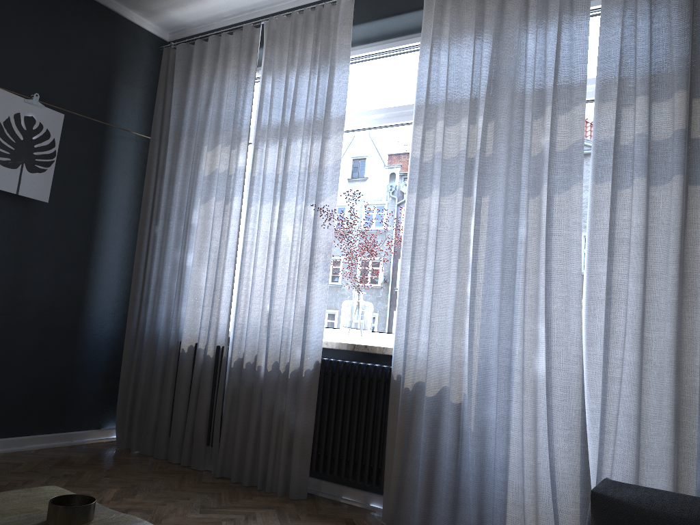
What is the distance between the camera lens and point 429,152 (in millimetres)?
2993

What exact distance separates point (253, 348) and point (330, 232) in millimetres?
805

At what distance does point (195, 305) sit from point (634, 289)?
2.52 meters

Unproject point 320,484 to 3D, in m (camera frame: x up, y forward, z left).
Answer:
(-1.16, 3.31, 0.16)

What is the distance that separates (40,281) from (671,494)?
3630 mm

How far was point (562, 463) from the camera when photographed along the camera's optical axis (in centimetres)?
243

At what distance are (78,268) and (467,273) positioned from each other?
2632mm

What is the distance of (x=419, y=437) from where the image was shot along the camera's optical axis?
2.87 m

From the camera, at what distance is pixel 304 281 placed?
3.32 meters

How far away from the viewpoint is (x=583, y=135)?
2648 millimetres

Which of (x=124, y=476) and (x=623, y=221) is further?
(x=124, y=476)

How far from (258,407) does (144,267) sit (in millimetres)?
1389

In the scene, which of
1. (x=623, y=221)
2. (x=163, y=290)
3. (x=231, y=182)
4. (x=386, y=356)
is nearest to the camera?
(x=623, y=221)

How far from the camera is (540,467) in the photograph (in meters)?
2.53

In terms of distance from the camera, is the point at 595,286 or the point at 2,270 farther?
the point at 2,270

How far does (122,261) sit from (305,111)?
1804mm

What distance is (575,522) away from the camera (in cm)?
238

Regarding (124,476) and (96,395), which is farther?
(96,395)

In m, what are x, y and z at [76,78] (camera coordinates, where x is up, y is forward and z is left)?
(1.26, 3.97, 1.79)

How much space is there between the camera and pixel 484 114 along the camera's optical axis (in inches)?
113

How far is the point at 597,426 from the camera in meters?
2.46

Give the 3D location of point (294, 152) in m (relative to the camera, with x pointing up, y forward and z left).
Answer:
(0.69, 3.51, 0.32)

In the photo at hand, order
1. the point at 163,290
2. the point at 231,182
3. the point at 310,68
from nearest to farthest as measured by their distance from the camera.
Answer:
the point at 310,68 < the point at 231,182 < the point at 163,290
